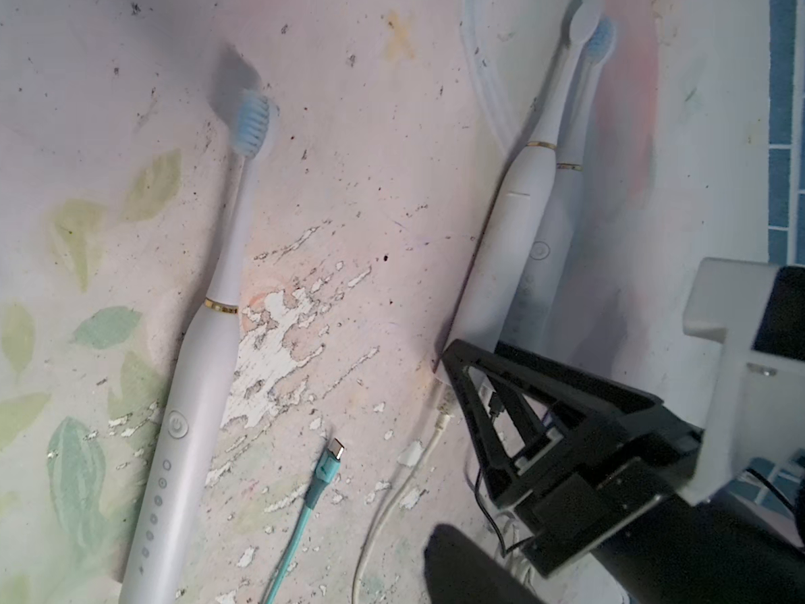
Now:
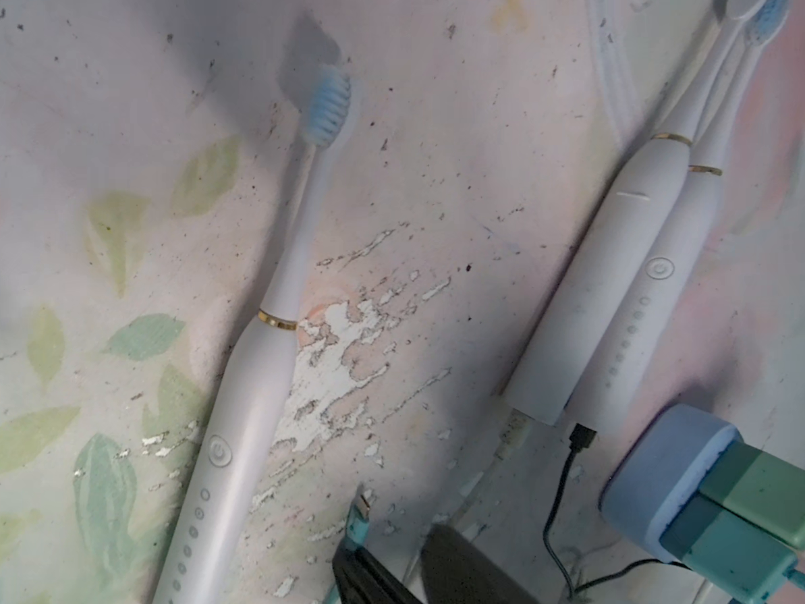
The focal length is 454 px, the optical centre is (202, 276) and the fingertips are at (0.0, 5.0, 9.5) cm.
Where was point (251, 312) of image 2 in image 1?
[199, 302]
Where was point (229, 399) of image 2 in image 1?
[183, 380]
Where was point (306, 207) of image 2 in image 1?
[239, 208]
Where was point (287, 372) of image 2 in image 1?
[232, 353]
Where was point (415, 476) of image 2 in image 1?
[356, 447]
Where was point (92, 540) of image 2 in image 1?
[66, 518]
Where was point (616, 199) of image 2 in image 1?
[506, 198]
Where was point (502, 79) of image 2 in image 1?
[398, 98]
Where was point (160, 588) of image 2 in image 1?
[130, 561]
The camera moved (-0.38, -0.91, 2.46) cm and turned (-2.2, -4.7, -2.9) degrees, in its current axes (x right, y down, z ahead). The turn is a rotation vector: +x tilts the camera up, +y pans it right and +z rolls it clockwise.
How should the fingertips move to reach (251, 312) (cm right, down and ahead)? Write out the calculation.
In image 1: (199, 302)
Lens distortion: small
Without the rotation = (199, 302) rotated by (2.2, 4.7, 2.9) degrees = (235, 285)
Disparity in y = 285 - 312 = -27 px
Pixels from centre = 285 - 276 = 9 px
Depth = (focal length · move down - pixels from centre · move ahead) / disparity = (454 · (-0.91) - 9 · 2.46) / (-27) = (-413.14 - 22.14) / (-27) = -435.28 / (-27) = 16.1 cm
Right of the camera = (x - centre x) · depth / focal length = (251 - 202) · 16.1 / 454 = 1.7 cm
Down from the camera = (y - centre y) · depth / focal length = (312 - 276) · 16.1 / 454 = 1.3 cm
Offset = (right, down, depth) - fingertips = (1.7, 1.3, 16.1) - (0.0, 5.0, 9.5) = (1.7, -3.7, 6.6) cm
Would closing now pinch that exact spot? no
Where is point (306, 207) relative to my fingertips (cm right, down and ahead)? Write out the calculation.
In image 1: (239, 208)
Lens distortion: small
Without the rotation = (239, 208) rotated by (2.2, 4.7, 2.9) degrees = (281, 192)
Disparity in x = 281 - 306 = -25 px
Pixels from centre = 281 - 202 = 79 px
Depth = (focal length · move right - pixels from centre · move ahead) / disparity = (454 · (-0.38) - 79 · 2.46) / (-25) = (-172.52 - 194.34) / (-25) = -366.86 / (-25) = 14.7 cm
Right of the camera = (x - centre x) · depth / focal length = (306 - 202) · 14.7 / 454 = 3.4 cm
Down from the camera = (y - centre y) · depth / focal length = (207 - 276) · 14.7 / 454 = -2.2 cm
Offset = (right, down, depth) - fingertips = (3.4, -2.2, 14.7) - (0.0, 5.0, 9.5) = (3.4, -7.2, 5.2) cm
Would closing now pinch that exact spot? no
